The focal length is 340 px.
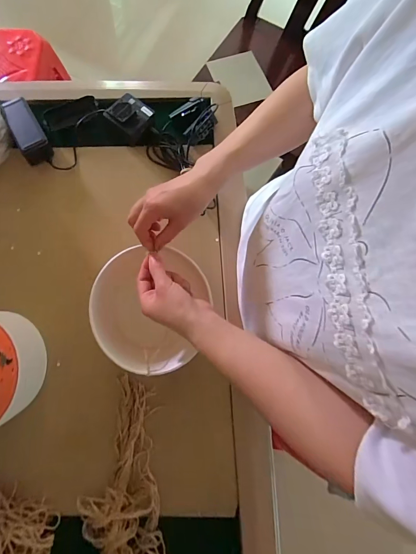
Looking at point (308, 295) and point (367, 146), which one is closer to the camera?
point (367, 146)

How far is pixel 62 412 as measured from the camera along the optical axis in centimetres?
55.2

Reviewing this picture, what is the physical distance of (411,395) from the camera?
27.0cm

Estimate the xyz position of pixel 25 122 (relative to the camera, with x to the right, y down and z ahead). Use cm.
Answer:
(-34.6, -29.2, 53.9)

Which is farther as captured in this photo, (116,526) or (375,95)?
(116,526)

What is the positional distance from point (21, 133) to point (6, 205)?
5.47 inches

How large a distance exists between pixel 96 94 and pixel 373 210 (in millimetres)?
576

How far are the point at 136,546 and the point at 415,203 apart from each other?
0.567 m

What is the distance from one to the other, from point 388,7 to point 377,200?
0.150m

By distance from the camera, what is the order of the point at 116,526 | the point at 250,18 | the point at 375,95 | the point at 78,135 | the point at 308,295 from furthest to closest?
the point at 250,18 → the point at 78,135 → the point at 116,526 → the point at 308,295 → the point at 375,95

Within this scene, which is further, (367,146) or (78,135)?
(78,135)

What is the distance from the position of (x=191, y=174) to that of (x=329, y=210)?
0.178 meters

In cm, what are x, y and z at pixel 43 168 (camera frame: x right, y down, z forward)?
(-31.7, -20.9, 56.9)

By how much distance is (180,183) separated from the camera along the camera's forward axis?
40.9cm

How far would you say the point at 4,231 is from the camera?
0.564 m

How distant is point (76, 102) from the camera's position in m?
0.591

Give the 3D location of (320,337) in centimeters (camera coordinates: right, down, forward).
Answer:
(9.1, 4.4, 33.5)

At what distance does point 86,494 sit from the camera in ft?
1.792

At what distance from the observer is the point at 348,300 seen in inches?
11.69

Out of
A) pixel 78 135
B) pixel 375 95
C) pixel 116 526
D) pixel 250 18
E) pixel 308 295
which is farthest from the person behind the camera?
pixel 250 18

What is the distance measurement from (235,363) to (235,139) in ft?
0.858

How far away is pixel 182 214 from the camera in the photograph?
41.7 centimetres

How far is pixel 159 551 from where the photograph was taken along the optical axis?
564mm
